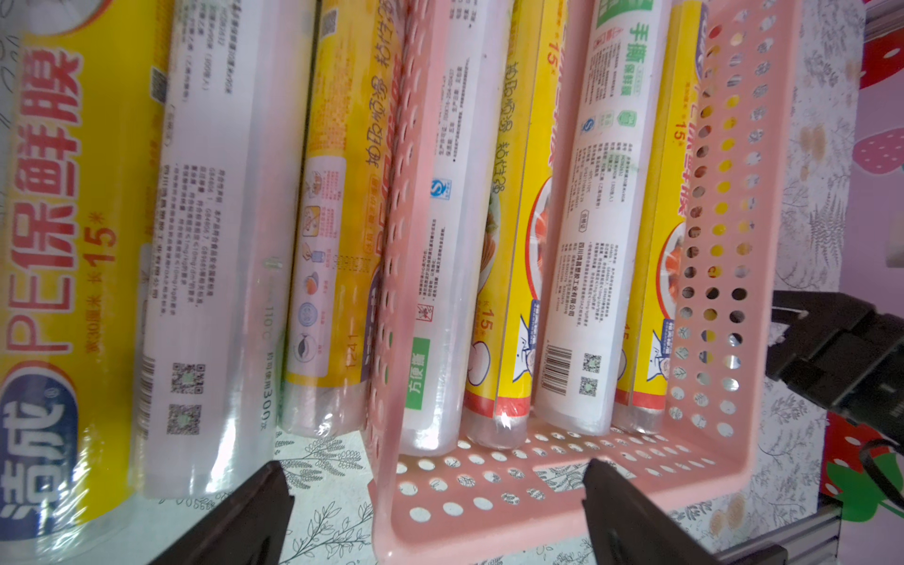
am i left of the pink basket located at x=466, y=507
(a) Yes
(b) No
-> (a) Yes
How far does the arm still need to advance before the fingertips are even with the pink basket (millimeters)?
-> 19 mm
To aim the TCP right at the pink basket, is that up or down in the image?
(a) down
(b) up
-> (a) down
